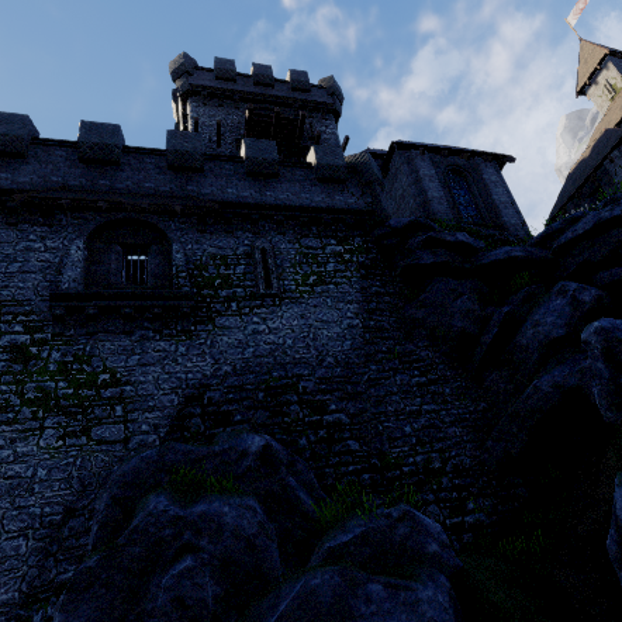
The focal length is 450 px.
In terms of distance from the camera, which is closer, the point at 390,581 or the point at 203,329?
the point at 390,581

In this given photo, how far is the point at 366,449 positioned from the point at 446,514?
9.81 ft

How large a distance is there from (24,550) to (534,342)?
611 inches

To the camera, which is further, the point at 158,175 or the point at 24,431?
the point at 158,175

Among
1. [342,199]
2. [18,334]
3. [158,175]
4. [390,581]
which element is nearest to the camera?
[390,581]

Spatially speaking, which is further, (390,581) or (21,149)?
(21,149)

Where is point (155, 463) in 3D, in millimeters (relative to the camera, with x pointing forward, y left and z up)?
(10813, 3568, -3601)

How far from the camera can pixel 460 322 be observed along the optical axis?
53.2ft

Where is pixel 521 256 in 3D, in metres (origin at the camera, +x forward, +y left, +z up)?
(17.11, -8.36, 2.14)

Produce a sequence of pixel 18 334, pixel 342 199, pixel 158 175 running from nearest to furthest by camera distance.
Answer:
1. pixel 18 334
2. pixel 158 175
3. pixel 342 199

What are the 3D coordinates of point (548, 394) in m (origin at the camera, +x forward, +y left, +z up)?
(12.86, -7.29, -2.55)

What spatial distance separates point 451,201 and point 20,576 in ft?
69.0

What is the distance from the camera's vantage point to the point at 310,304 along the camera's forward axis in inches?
673

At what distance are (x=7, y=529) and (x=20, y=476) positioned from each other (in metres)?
1.30

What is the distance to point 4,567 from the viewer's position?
11.2 metres

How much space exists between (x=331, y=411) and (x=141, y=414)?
18.5 ft

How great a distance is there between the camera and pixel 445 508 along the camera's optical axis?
12.4 metres

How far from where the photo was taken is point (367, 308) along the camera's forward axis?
17.4 m

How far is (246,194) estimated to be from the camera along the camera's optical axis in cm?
1906

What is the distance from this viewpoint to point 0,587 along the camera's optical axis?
36.2 feet

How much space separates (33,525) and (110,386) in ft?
13.2

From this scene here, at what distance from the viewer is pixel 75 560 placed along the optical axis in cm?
1103

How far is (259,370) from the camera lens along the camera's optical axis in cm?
1523
